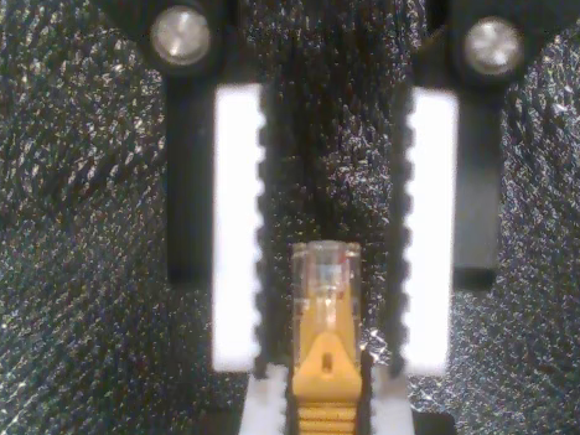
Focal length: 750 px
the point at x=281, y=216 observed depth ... 41.1 cm
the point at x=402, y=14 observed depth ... 40.9 cm
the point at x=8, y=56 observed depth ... 41.6 cm
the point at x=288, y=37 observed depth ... 41.2 cm
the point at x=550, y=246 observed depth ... 40.5 cm
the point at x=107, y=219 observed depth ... 41.4 cm
